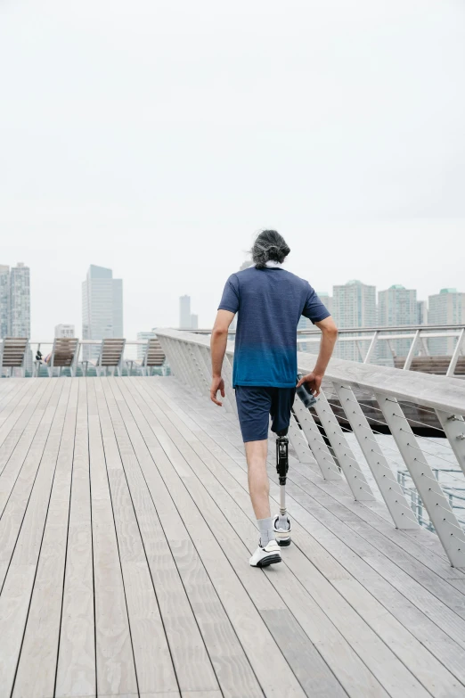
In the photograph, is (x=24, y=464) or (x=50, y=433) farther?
(x=50, y=433)

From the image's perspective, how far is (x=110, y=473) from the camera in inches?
209

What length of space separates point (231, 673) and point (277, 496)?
2469 mm

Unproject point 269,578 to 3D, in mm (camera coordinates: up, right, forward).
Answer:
(-970, 157, 3146)

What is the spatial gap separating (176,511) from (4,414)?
16.9 ft

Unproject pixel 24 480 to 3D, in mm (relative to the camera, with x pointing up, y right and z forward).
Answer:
(-899, -1427, 5098)

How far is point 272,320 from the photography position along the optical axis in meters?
3.31

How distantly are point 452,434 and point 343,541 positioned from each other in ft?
3.58

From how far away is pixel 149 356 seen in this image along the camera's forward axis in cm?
1759

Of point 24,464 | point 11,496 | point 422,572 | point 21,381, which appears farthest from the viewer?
point 21,381

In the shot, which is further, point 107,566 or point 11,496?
point 11,496

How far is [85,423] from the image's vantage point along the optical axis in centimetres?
791

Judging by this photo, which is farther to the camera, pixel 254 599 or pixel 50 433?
pixel 50 433

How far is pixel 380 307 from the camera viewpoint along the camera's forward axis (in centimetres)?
2248

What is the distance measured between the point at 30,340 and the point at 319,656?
1555 centimetres

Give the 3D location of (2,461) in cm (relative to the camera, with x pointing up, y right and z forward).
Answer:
(-88, -180, 579)

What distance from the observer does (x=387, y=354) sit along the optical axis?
12.4 m

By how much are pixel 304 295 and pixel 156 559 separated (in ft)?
4.53

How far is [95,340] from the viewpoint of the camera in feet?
58.2

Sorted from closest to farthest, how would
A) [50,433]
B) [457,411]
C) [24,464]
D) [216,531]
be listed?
[457,411], [216,531], [24,464], [50,433]

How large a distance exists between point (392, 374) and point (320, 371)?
41 centimetres

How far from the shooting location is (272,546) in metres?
3.26

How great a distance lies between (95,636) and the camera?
8.26 feet
